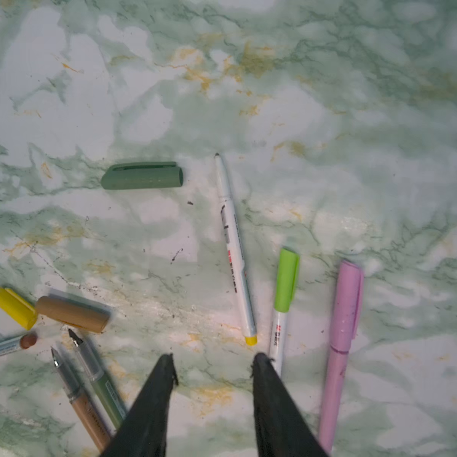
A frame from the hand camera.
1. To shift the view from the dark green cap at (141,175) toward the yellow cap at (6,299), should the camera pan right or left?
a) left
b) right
a
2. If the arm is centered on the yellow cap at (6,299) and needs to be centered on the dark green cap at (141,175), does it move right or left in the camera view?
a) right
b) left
a
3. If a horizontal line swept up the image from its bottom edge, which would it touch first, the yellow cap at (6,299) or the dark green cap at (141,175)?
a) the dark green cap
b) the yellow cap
b
